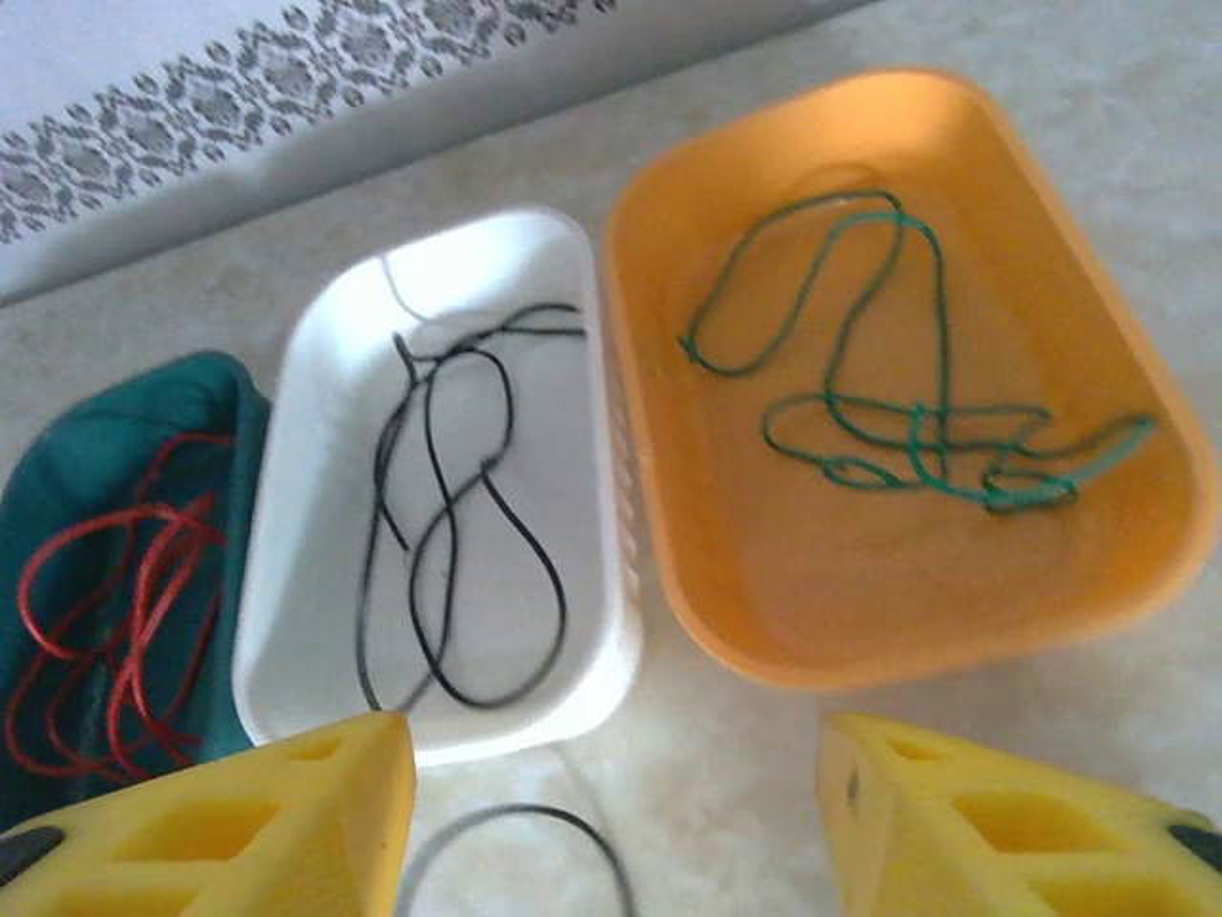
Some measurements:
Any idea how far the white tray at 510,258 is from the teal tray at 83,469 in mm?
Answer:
280 mm.
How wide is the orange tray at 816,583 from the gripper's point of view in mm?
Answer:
162 mm.
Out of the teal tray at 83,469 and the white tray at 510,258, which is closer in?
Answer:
The white tray.
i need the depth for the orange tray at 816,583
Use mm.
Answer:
292 mm.
